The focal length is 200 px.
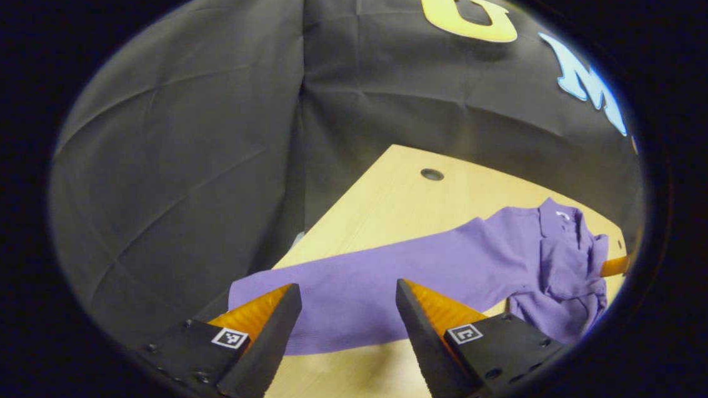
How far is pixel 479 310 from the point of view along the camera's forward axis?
0.179 m

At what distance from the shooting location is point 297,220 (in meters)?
0.906

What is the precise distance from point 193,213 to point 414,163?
661 mm

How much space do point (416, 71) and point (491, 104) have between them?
0.250 m

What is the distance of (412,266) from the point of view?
0.831 feet

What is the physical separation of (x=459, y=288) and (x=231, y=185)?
0.646 meters

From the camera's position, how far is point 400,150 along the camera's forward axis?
2.075 ft

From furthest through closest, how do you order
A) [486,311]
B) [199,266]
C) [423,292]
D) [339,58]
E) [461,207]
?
[339,58] → [199,266] → [461,207] → [486,311] → [423,292]

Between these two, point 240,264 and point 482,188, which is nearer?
point 482,188

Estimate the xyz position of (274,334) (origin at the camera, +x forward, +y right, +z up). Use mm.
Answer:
(74, -41, -80)

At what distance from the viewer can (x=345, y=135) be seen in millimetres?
728

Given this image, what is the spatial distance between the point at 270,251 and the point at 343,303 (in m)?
0.679

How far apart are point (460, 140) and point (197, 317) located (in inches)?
44.63

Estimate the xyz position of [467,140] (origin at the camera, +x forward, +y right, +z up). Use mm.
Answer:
(506, 339, 200)

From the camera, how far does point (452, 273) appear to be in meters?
0.238

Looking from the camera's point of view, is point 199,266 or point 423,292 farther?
point 199,266

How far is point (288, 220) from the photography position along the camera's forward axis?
2.777 feet

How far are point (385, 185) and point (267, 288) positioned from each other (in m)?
0.337

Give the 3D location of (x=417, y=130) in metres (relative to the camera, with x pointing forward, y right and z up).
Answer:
(0.583, 0.203, 0.250)

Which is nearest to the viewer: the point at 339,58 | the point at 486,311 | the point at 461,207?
the point at 486,311

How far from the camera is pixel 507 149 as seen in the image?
0.441 metres

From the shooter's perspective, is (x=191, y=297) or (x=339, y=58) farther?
(x=339, y=58)

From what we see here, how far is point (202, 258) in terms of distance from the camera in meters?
0.474
